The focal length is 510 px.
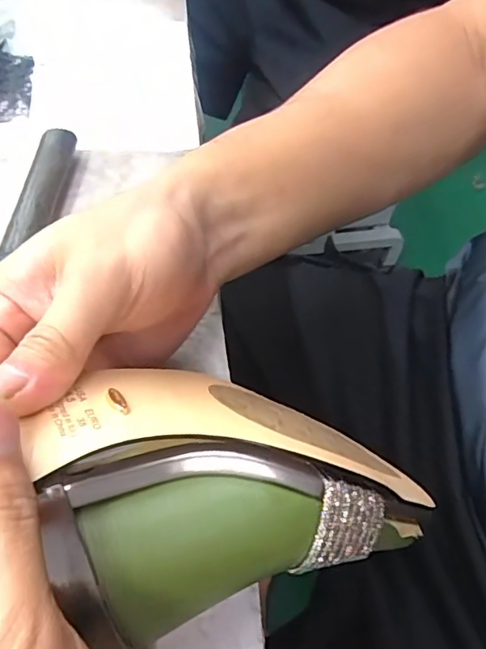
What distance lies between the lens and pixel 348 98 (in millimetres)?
285

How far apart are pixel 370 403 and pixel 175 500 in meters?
0.277

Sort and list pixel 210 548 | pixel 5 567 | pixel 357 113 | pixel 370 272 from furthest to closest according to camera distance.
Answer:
pixel 370 272
pixel 357 113
pixel 210 548
pixel 5 567

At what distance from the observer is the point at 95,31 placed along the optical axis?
45.7cm

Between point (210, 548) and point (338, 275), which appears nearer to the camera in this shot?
point (210, 548)

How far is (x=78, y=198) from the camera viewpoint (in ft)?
1.076

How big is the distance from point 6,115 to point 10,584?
35.0 cm

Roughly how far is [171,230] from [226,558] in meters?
0.122

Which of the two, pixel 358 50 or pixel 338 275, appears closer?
pixel 358 50

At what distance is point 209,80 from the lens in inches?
35.79

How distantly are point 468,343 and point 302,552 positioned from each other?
231mm

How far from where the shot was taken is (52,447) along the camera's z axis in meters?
0.162

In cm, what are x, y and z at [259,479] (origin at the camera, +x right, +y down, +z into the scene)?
(0.5, 5.4, 18.1)

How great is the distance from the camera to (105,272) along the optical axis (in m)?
0.186

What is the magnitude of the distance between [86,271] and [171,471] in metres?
0.079

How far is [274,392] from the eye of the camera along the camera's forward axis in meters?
0.438

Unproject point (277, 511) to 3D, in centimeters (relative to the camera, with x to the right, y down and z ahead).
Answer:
(1.2, 6.5, 18.1)

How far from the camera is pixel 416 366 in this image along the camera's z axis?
16.90 inches

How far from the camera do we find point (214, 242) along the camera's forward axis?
0.241 metres

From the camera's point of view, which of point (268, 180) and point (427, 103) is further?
point (427, 103)

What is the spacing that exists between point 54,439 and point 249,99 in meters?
0.727

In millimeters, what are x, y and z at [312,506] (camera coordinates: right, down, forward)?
(24, 63, 182)

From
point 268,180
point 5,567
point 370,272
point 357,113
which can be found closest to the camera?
point 5,567
